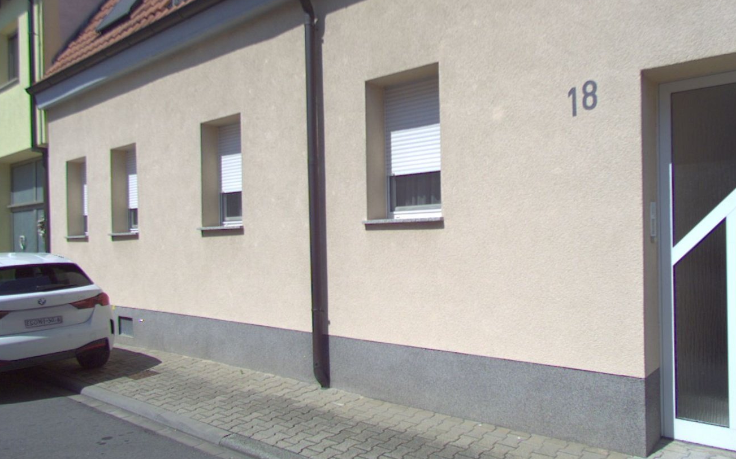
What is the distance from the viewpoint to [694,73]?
12.5 ft

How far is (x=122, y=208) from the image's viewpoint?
8816 millimetres

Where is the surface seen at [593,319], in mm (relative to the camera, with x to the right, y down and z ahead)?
(1529, 594, 3781)

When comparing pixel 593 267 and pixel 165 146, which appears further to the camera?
pixel 165 146

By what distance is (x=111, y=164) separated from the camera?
8.72 meters

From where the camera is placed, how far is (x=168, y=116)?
7552 mm

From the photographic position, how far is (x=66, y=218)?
32.2 feet

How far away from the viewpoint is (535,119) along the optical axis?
13.3ft

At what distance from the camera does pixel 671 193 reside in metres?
3.84

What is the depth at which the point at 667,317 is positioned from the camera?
148 inches

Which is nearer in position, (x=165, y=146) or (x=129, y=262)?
(x=165, y=146)

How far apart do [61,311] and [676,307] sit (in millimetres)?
6039

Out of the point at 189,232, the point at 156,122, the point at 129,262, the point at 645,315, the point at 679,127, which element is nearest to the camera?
the point at 645,315

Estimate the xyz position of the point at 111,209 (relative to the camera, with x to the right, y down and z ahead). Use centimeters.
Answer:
(-390, -29, 869)

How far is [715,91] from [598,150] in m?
0.82

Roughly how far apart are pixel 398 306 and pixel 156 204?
4282mm

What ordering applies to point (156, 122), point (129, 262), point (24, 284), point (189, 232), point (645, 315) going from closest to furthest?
point (645, 315), point (24, 284), point (189, 232), point (156, 122), point (129, 262)

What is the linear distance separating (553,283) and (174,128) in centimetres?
535

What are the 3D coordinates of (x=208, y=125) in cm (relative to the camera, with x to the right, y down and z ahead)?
(-200, -127, 716)

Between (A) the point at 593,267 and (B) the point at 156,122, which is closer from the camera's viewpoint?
(A) the point at 593,267

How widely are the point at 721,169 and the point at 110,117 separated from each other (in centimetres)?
805

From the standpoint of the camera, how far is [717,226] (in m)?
3.66

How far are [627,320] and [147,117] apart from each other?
21.9 feet
